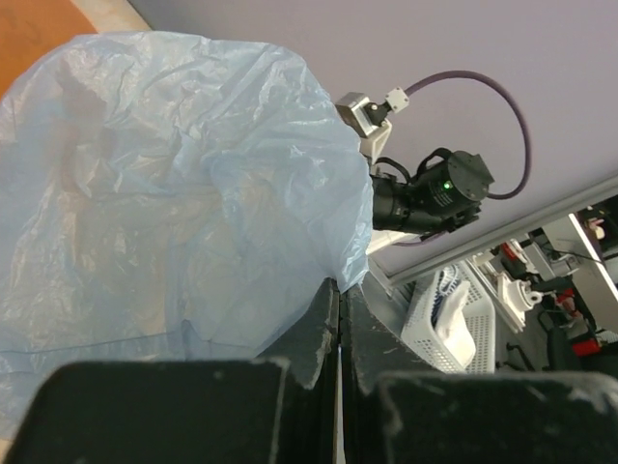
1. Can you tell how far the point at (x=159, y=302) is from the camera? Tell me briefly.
Approximately 6.6 in.
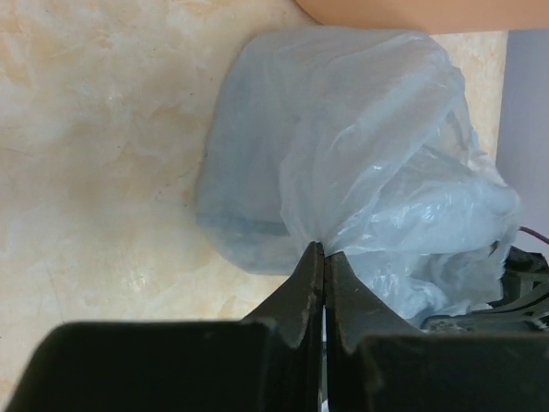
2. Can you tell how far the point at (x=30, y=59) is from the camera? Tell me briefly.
Approximately 7.9 in.
